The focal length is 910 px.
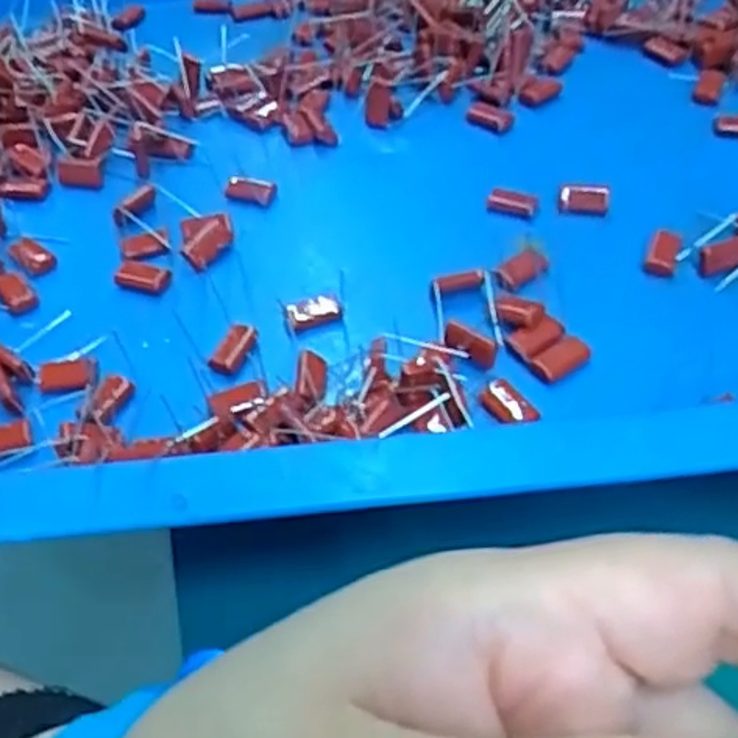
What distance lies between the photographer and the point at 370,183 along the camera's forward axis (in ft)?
1.029

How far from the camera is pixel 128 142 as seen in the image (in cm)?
32.2

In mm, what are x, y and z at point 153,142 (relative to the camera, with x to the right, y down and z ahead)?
(-74, -78, 320)

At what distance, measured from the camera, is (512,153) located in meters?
0.315

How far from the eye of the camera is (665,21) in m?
0.373

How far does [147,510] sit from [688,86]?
0.261 m

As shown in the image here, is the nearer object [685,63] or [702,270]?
[702,270]

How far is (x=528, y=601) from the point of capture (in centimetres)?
12.2

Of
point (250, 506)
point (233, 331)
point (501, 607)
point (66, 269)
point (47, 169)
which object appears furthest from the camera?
point (47, 169)

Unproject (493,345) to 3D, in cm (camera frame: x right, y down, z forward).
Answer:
(3.3, -0.6, 24.5)

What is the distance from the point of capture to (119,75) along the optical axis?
34.2 cm

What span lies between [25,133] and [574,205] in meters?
0.190

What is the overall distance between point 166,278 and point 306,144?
7.9 cm

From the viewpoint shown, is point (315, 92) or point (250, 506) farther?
point (315, 92)

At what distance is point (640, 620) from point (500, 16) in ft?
0.947

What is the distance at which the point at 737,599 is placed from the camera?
12.4cm

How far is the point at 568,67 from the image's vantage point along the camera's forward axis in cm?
35.9

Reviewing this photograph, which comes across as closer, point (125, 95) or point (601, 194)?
point (601, 194)

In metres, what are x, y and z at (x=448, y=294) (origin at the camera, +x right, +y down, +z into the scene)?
(0.023, -0.021, 0.264)

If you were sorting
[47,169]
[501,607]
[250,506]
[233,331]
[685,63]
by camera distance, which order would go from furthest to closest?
[685,63] > [47,169] > [233,331] > [250,506] > [501,607]

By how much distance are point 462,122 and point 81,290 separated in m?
0.144

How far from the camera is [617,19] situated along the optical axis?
0.373 metres
